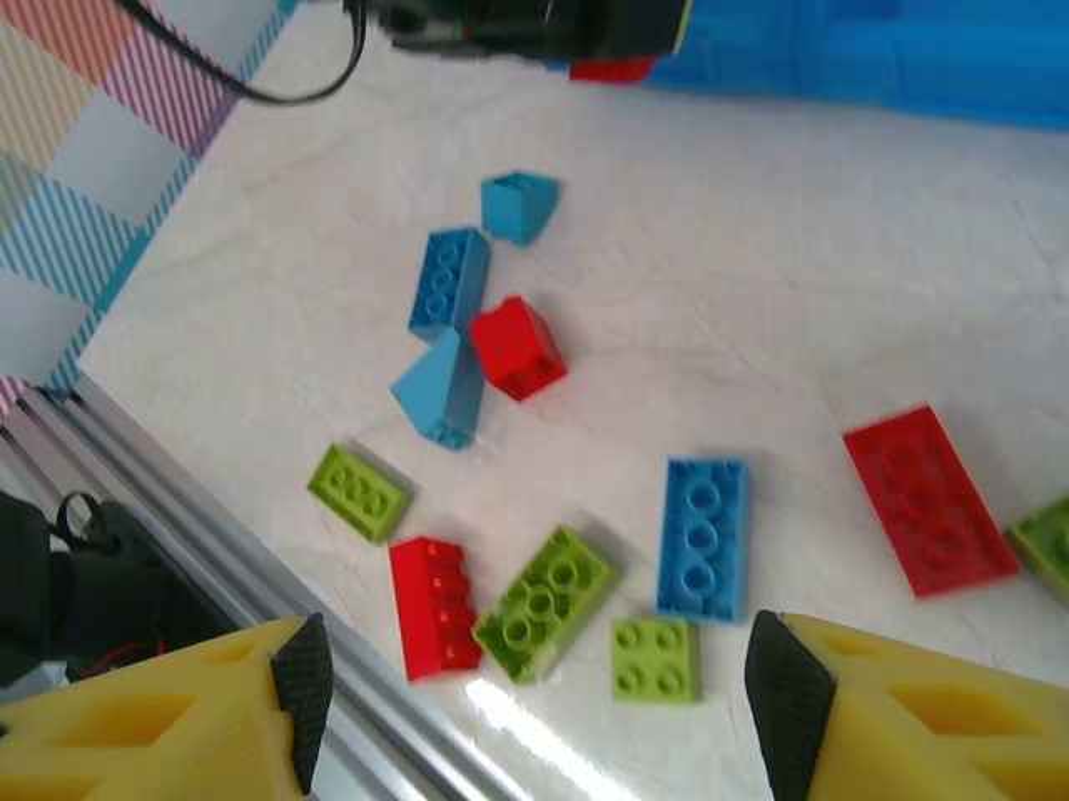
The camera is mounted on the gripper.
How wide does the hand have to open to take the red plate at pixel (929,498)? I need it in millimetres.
about 33 mm
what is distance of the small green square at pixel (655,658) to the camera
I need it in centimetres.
about 25.5 cm
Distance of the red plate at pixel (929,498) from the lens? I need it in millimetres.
about 229 mm
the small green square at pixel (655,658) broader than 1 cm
yep
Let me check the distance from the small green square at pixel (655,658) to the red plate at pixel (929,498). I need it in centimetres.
about 11.6 cm
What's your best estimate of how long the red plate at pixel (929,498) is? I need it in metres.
about 0.063 m
